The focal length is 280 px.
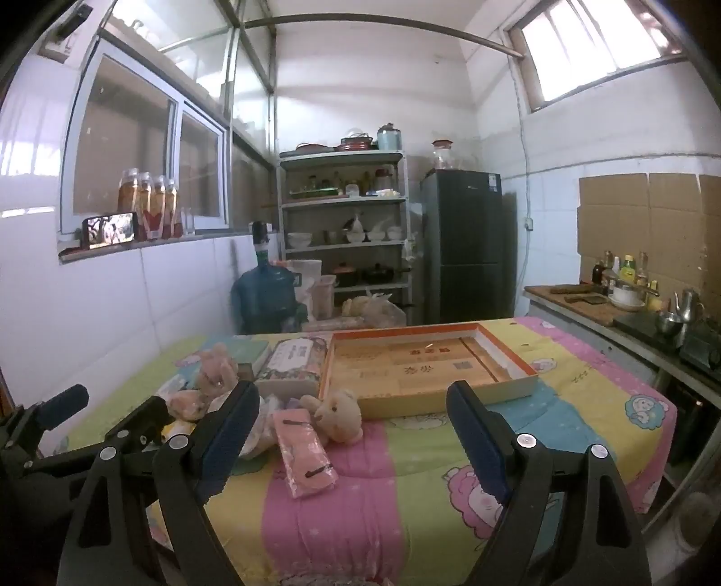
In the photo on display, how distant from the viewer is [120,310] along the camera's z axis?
1.445 ft

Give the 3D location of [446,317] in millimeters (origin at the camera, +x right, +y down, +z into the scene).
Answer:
(716, 72, 2094)

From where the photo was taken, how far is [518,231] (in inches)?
76.77

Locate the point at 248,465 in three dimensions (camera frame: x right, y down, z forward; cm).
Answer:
(-11.6, 17.2, 25.2)

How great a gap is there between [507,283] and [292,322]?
1824mm

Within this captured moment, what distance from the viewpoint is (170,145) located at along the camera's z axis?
688mm

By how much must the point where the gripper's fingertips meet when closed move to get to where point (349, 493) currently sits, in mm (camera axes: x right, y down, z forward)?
(-6, 136, 89)

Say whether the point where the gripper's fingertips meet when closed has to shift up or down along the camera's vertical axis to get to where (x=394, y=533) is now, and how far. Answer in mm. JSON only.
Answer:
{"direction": "down", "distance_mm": 149}

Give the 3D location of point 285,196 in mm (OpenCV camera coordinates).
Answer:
(-553, -896, 2054)

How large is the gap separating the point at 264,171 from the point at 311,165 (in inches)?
16.64

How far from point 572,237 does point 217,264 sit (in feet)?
6.515

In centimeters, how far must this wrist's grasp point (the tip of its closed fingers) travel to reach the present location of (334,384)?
29.2

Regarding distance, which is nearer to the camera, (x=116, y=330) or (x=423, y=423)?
(x=423, y=423)

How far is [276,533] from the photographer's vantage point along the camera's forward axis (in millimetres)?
174

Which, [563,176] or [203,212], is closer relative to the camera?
[203,212]

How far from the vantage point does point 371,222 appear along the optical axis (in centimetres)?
229.2

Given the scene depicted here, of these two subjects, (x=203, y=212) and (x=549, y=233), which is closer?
(x=203, y=212)

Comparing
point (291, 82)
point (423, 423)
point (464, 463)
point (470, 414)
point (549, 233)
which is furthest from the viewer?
point (291, 82)

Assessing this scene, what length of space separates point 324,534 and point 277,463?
105mm

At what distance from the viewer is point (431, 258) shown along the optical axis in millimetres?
2170

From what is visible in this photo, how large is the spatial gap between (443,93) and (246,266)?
2.531m

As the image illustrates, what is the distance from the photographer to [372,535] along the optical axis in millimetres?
173

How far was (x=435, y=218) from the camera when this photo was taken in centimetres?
196.9

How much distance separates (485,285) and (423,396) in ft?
6.561

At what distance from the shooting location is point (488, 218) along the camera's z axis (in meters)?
1.882

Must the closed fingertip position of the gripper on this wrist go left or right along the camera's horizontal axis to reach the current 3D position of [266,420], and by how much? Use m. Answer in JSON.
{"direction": "left", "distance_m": 0.093}

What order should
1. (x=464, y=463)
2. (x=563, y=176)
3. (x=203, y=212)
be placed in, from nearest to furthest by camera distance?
1. (x=464, y=463)
2. (x=203, y=212)
3. (x=563, y=176)
